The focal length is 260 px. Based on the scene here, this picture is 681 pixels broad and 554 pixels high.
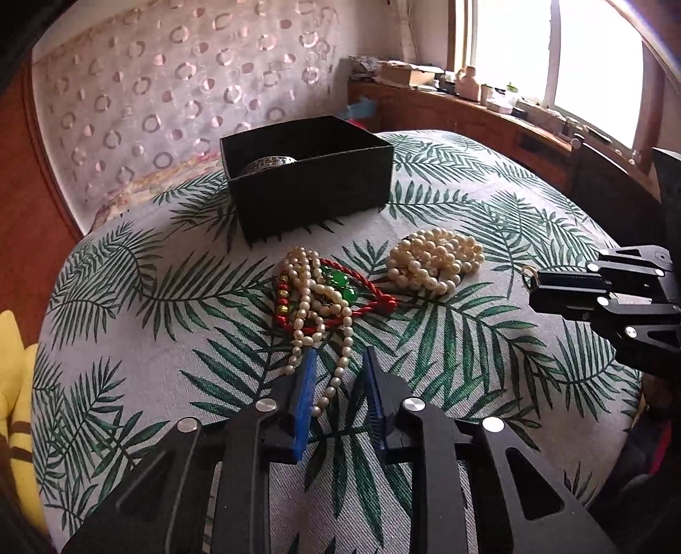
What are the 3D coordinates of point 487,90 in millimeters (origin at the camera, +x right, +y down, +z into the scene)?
(867, -1172, 1020)

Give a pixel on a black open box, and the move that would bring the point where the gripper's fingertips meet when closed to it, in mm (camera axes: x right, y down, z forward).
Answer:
(307, 179), offset (-23, -111, 39)

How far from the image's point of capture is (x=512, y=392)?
0.367ft

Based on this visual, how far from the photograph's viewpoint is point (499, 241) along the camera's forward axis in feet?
0.626

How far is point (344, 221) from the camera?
0.674ft

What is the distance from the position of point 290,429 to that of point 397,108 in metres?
1.942

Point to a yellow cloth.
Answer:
(17, 384)

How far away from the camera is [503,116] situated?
2.954 feet

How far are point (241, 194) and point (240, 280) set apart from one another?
0.190 ft

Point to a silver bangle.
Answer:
(268, 164)

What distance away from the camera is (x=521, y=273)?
6.33 inches

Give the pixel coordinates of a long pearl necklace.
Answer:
(347, 341)

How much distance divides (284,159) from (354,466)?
18.3cm

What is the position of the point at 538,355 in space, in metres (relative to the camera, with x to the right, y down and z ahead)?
(0.122, 0.040, 0.124)

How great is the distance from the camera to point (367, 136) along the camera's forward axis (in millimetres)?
202

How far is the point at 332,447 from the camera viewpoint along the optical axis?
0.102 m

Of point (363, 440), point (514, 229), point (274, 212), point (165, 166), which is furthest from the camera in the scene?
point (165, 166)

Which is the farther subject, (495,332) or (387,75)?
(387,75)

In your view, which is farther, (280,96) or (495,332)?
(280,96)

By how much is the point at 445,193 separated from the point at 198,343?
0.827 feet

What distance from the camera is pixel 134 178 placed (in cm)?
138.2
